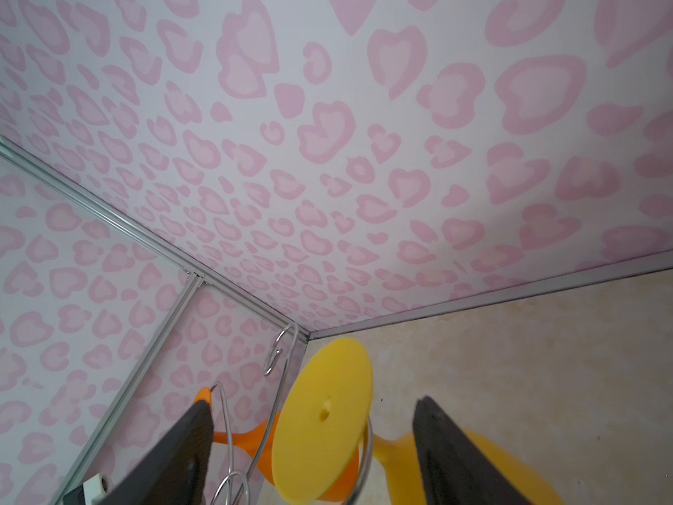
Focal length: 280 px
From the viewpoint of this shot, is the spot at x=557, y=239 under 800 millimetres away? yes
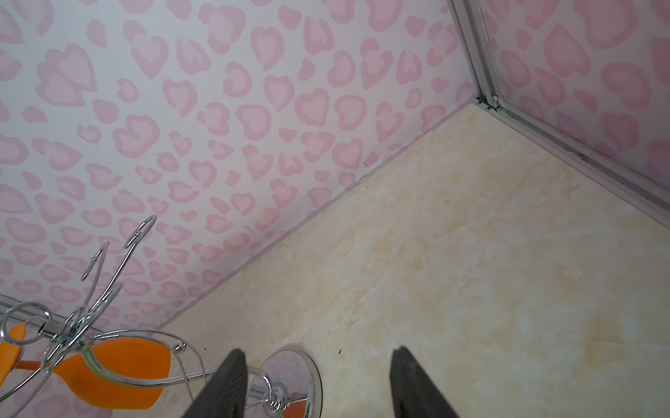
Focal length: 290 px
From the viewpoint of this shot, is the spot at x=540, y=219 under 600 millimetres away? yes
